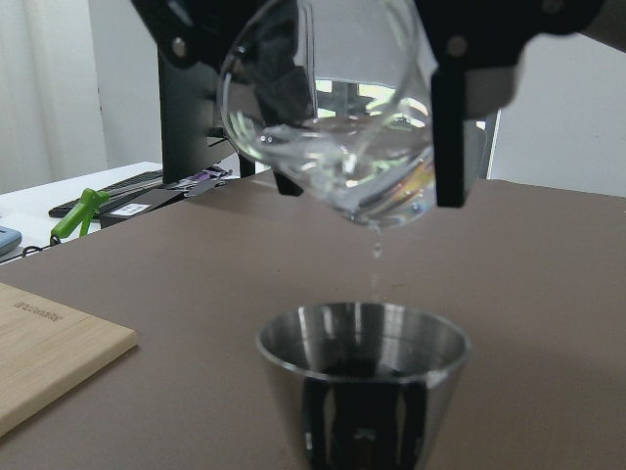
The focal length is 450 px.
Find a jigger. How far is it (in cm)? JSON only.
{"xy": [379, 411], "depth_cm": 8.9}
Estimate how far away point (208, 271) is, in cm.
64.2
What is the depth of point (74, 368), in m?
0.41
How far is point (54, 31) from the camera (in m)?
2.13
